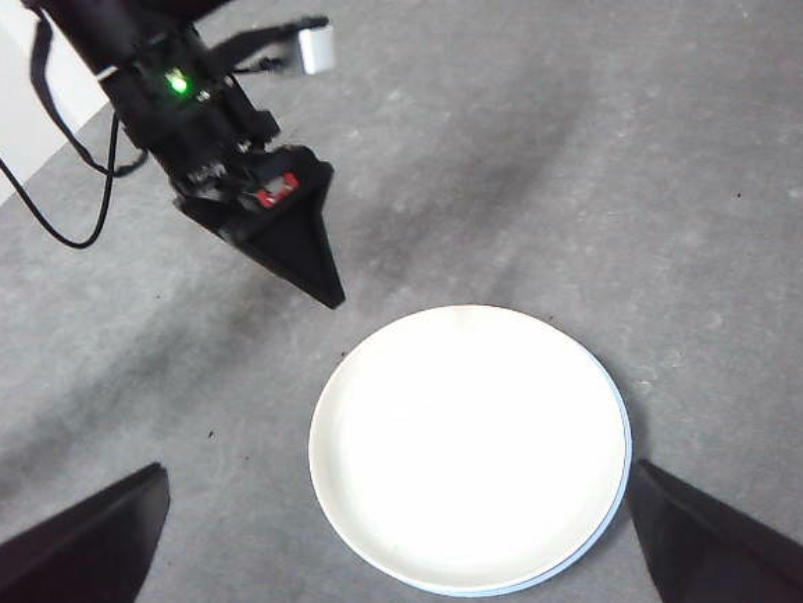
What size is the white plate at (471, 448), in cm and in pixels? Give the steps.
Physical span ≈ 20.8 cm
Edges: (310, 450), (631, 450)
Apparent span = 631 - 310 = 321 px
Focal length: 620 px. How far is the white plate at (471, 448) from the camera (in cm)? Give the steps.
Distance = focal length * physical span / apparent span = 620 * 20.8 / 321 = 40.2 cm
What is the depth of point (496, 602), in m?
0.374
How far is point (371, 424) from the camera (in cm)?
45.2
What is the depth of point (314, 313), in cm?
54.2
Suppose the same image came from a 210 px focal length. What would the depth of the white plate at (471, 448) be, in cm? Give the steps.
Distance = focal length * physical span / apparent span = 210 * 20.8 / 321 = 13.6 cm
